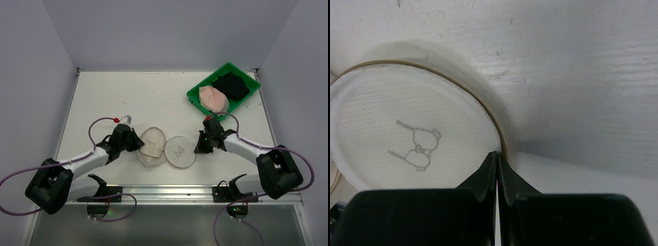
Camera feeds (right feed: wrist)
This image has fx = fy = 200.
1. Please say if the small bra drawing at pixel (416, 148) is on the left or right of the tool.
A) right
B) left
B) left
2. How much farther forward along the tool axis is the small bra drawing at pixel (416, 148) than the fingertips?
0.014 m
